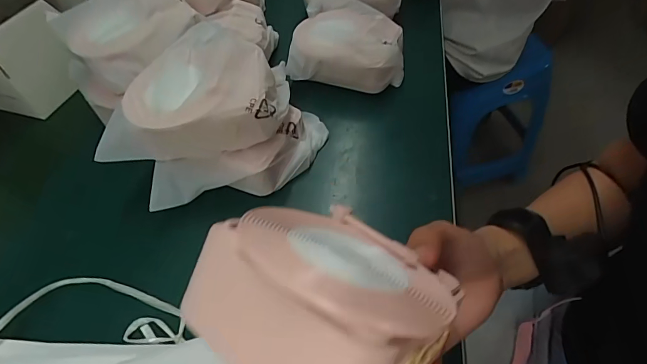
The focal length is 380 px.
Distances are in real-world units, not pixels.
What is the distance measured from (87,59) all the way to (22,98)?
6.31 inches

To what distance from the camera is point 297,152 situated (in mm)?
403

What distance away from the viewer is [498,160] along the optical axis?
3.594ft

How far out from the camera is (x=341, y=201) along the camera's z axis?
0.398 meters

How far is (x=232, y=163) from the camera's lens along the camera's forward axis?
0.369 m

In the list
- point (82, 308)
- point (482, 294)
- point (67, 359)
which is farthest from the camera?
point (82, 308)

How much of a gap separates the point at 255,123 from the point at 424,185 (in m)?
0.195

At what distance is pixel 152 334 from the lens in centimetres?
32.8

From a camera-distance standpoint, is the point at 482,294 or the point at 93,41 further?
the point at 93,41

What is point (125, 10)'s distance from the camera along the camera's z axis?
1.412 feet

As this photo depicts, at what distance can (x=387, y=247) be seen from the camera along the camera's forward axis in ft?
0.685

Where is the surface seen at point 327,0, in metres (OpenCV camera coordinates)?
(0.006, -0.250, 0.511)

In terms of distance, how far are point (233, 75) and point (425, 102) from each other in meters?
0.244

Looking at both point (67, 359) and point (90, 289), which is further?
point (90, 289)

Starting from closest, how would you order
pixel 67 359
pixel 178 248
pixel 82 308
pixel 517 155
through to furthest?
1. pixel 67 359
2. pixel 82 308
3. pixel 178 248
4. pixel 517 155

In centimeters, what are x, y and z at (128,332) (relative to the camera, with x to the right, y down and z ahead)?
(-16.2, 12.5, 33.0)

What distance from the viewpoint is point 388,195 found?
411 millimetres

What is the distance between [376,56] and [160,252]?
0.328 metres

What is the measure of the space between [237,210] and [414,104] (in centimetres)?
25.2

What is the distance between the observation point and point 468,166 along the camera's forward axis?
1061mm

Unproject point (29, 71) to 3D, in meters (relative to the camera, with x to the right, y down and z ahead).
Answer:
(-0.340, -0.129, 0.449)

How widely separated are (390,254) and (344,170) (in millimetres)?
219
